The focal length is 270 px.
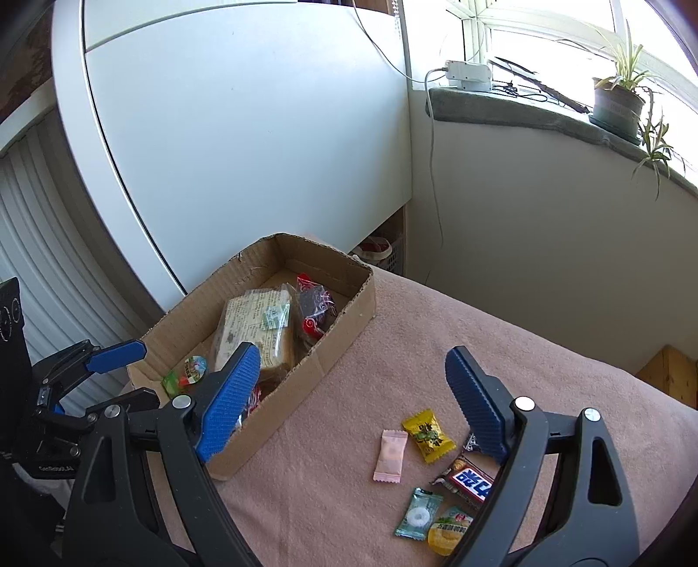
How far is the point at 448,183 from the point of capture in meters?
0.616

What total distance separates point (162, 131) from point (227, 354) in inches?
10.12

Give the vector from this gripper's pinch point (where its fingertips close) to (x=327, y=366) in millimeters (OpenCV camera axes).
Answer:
(-22, 51, 117)

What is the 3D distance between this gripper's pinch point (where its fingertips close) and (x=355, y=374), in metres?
0.136

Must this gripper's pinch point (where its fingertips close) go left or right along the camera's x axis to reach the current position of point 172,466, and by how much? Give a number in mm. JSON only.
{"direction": "left", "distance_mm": 45}

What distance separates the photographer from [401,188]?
0.676 m

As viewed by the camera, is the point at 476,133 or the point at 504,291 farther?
the point at 504,291

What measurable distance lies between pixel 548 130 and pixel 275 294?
0.588 m

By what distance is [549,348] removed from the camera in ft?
0.748

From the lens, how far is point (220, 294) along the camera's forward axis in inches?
12.10

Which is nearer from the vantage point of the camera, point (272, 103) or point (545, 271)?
point (272, 103)

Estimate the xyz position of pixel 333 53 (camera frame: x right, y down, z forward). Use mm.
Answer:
(-28, -376, 340)

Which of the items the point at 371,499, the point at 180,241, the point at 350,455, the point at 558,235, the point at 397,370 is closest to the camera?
the point at 371,499

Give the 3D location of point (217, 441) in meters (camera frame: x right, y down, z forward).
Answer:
(-0.042, 0.052, 0.065)

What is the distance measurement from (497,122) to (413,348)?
0.512 meters

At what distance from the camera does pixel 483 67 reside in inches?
17.42

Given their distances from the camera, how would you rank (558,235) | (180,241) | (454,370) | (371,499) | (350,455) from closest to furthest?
1. (454,370)
2. (371,499)
3. (350,455)
4. (180,241)
5. (558,235)

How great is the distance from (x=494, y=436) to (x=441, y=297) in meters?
0.253

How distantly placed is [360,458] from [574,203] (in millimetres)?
615

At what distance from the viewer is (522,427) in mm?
57

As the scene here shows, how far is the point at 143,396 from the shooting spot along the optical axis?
0.110m

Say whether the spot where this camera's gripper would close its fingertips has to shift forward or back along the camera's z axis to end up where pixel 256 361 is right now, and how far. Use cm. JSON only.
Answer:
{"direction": "back", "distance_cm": 2.1}

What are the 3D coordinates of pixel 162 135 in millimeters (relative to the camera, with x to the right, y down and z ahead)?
(-212, -157, 218)

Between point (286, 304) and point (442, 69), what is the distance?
2.001ft

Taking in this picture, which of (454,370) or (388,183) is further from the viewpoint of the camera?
(388,183)

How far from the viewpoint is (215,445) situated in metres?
0.063

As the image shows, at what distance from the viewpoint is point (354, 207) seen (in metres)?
0.555
